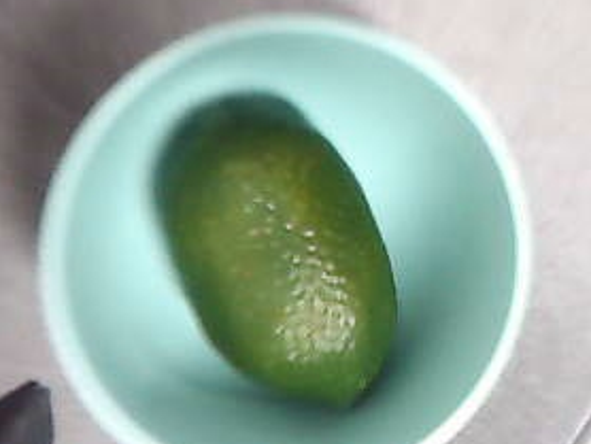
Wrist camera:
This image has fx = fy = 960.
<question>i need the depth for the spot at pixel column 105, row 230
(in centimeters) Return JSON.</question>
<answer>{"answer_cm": 26.0}</answer>
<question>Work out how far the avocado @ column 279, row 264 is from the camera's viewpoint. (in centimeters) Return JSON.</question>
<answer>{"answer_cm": 24.6}</answer>
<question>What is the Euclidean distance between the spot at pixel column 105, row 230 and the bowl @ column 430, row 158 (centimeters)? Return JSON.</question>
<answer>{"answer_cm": 9.0}</answer>
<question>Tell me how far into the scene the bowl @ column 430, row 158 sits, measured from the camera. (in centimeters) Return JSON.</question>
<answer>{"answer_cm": 26.4}</answer>
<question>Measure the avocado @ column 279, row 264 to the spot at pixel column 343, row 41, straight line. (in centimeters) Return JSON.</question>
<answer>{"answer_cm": 5.9}</answer>
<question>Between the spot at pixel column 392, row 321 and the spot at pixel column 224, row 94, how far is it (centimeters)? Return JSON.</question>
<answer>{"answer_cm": 7.7}</answer>
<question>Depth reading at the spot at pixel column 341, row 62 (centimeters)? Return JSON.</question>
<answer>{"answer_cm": 25.0}</answer>
